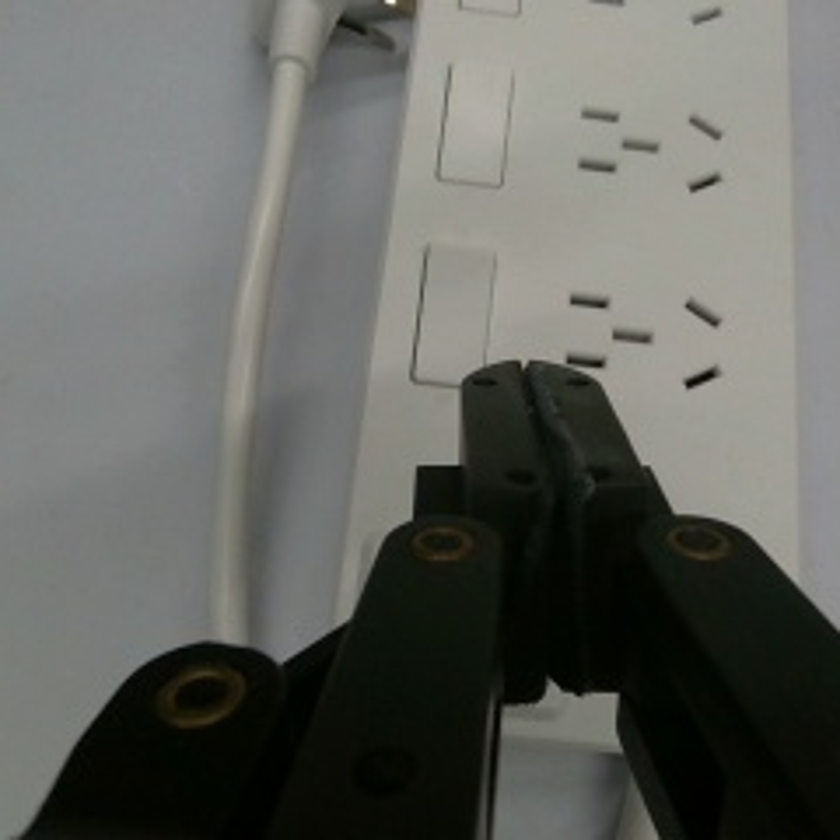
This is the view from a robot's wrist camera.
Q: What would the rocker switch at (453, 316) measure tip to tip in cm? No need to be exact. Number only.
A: 3
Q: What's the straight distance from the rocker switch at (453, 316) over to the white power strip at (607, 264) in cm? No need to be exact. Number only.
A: 3
